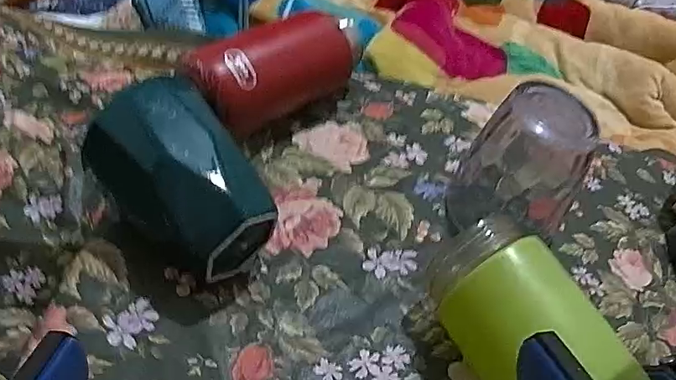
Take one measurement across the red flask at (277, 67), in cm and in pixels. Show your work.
Physical size ≈ 6.0 cm
Opposite edges: (257, 25), (299, 111)
Size in pixels = √((299 - 257)² + (111 - 25)²) = 96 px
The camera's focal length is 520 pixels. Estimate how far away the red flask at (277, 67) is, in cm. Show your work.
Depth = focal length · physical size / size in pixels = 520 · 6.0 / 96 = 32.5 cm
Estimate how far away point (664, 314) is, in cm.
26.4
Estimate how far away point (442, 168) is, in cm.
32.3
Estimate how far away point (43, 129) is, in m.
0.366
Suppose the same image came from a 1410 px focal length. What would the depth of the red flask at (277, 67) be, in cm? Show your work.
Depth = focal length · physical size / size in pixels = 1410 · 6.0 / 96 = 88.1 cm
